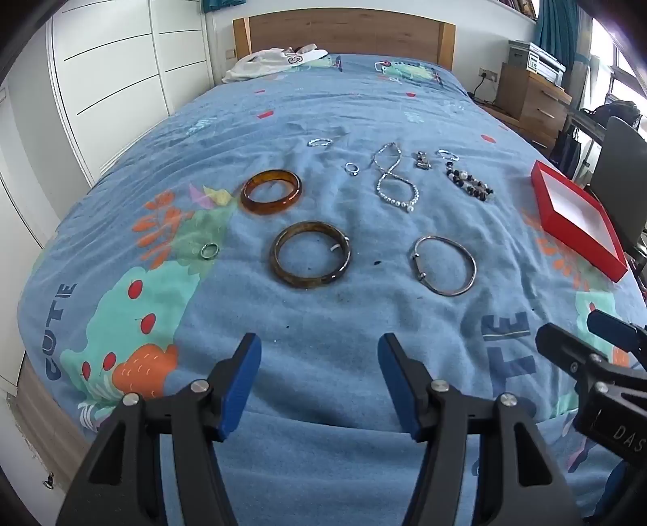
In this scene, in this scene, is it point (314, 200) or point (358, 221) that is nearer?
point (358, 221)

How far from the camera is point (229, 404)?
69 mm

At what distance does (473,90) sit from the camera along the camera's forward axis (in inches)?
49.11

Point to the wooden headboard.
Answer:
(344,32)

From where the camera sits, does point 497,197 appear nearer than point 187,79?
Yes

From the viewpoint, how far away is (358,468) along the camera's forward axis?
0.414 feet

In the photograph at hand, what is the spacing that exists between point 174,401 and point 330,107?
0.616 metres

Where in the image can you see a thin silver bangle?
[443, 265]

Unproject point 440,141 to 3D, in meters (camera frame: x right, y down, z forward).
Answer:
(0.230, -0.252, 0.388)

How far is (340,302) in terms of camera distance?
0.658 feet

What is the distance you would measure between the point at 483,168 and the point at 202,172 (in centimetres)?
46.2

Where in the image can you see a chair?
(618, 161)

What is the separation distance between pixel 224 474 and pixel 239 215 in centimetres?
25.1

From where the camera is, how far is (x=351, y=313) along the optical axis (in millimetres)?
193

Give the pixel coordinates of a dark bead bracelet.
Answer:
[469, 184]

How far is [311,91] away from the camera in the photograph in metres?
0.649

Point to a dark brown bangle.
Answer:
(310, 254)

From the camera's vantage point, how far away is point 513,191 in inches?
11.61

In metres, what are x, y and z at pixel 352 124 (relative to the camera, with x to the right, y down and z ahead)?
(0.061, -0.280, 0.408)

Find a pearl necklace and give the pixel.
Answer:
(394, 178)

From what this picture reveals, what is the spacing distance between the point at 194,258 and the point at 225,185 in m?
0.121

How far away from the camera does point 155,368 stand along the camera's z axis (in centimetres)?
16.5

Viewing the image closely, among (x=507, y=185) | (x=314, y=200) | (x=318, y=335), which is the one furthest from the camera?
(x=507, y=185)
